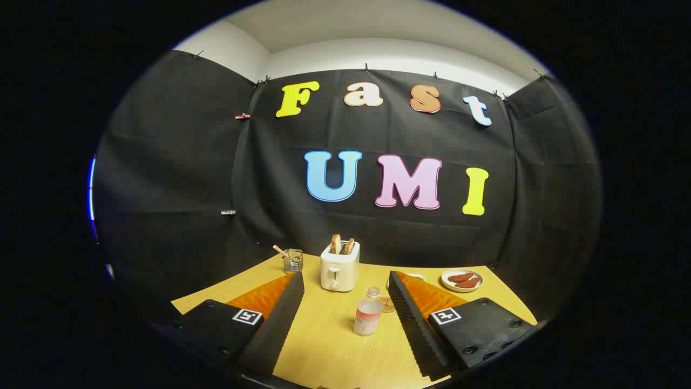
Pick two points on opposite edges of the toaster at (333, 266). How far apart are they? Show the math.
Real span ≈ 12.3 cm
Edge pixels: (320, 266), (358, 266)
Span in pixels = 358 - 320 = 38 px
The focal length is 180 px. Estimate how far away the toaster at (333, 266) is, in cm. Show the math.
Depth = focal length · real span / span in pixels = 180 · 12.3 / 38 = 58.3 cm
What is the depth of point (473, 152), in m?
0.852
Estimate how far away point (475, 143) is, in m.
0.850
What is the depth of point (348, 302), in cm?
49.4
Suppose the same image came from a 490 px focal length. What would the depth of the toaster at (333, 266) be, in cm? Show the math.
Depth = focal length · real span / span in pixels = 490 · 12.3 / 38 = 158.6 cm
